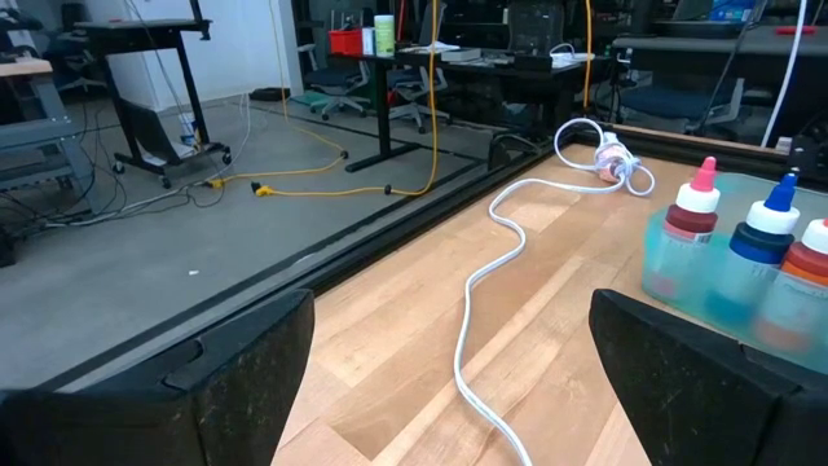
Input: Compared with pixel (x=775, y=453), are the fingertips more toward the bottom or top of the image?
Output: top
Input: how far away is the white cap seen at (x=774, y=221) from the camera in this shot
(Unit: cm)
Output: roughly 29.2 cm
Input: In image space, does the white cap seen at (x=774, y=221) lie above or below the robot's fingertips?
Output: above
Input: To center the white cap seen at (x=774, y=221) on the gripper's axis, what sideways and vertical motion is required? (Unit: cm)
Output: 24.0 cm to the right / 3.3 cm down
